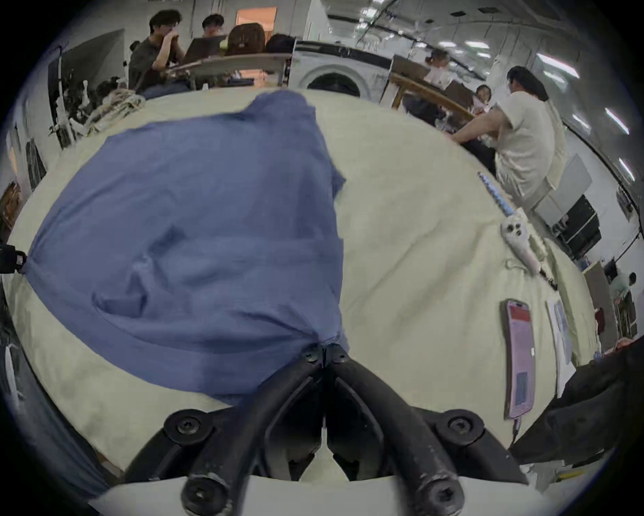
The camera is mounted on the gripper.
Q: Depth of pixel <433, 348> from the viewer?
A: ~14.4cm
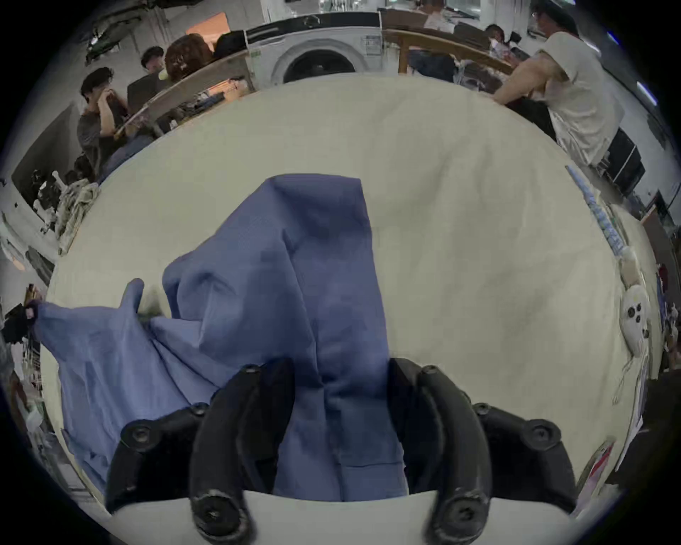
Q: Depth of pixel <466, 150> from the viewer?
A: ~17.0cm
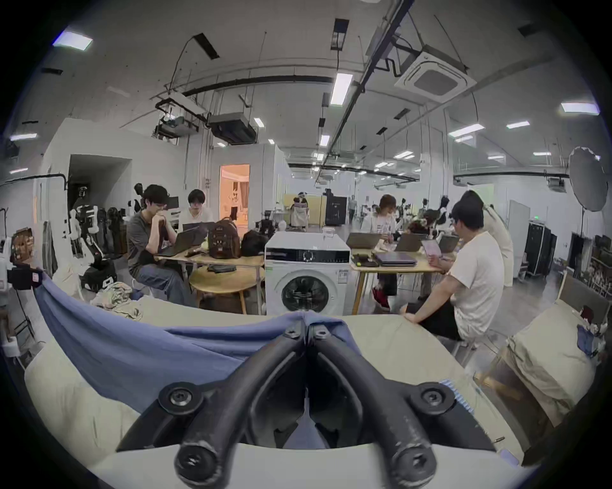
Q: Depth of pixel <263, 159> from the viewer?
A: ~548.3cm
